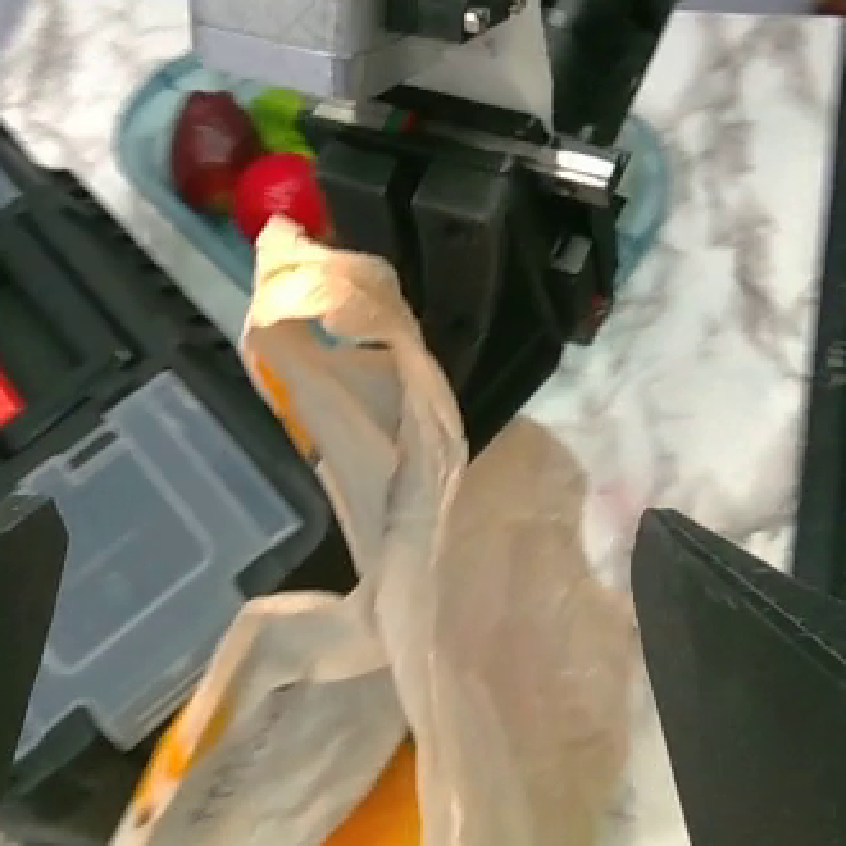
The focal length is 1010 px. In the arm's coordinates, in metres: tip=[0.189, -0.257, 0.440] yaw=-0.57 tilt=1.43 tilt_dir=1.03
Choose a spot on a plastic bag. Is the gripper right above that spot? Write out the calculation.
Plastic bag: pixel (478, 639)
Where the gripper would land: (464, 778)
Offset right in the image ≈ 0.005 m
Offset up in the image ≈ 0.048 m
Image right, in the arm's axes = (cos(yaw), sin(yaw)) = (cos(-0.57), sin(-0.57)) = (0.842, -0.540)
Image up, in the arm's axes = (-sin(yaw), cos(yaw)) = (0.540, 0.842)
Move = offset right × image right + offset up × image up = 0.005 × (0.842, -0.540) + 0.048 × (0.540, 0.842) = (0.030, 0.038) m
Goal = tip + move = (0.189, -0.257) + (0.030, 0.038) = (0.219, -0.219) m
Length of the move = √(0.030² + 0.038²) = 0.048 m
Lined up (within 0.02 m)? 0.048 ≥ 0.02, so no
